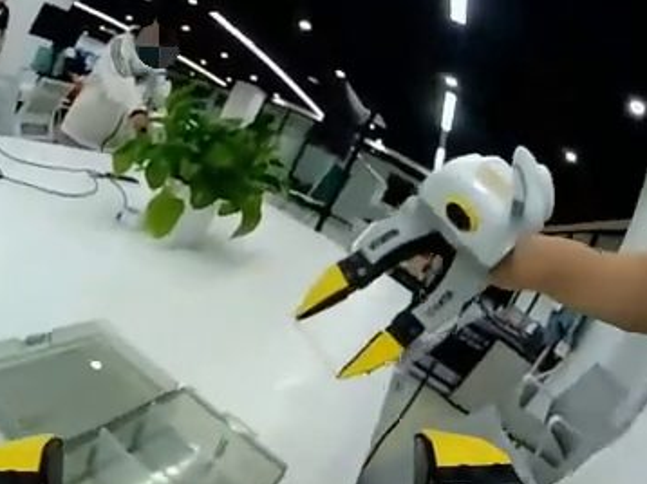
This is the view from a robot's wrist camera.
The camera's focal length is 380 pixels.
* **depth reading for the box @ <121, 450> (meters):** 0.189
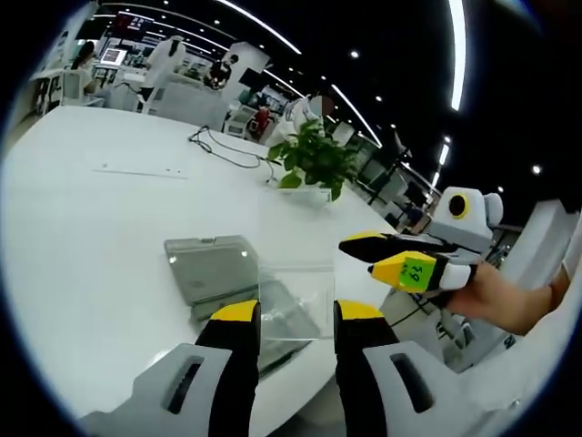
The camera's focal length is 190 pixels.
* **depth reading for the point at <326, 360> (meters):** 0.261
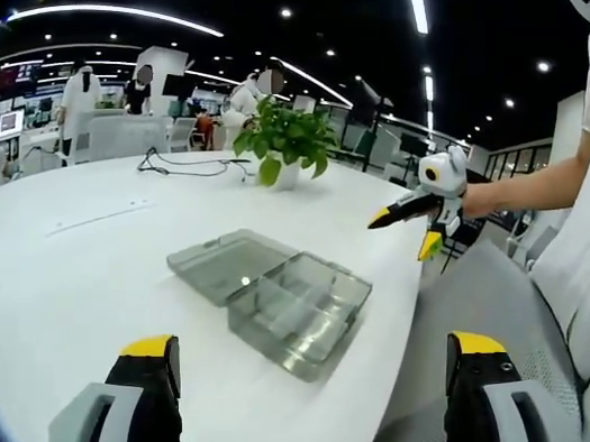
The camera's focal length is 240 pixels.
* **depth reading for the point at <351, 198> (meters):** 0.942
